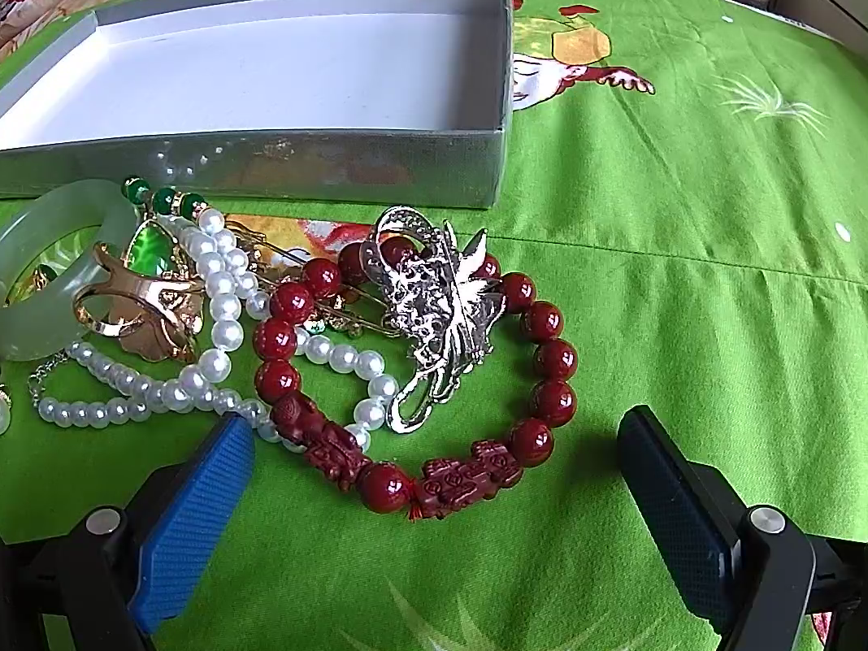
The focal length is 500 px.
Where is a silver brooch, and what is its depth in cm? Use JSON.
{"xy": [444, 309], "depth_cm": 13.0}
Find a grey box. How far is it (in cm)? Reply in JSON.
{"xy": [314, 85], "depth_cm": 21.5}
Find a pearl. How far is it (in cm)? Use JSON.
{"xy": [368, 367], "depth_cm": 12.5}
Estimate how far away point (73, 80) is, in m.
0.245
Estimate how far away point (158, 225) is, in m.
0.132
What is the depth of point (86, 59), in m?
0.260
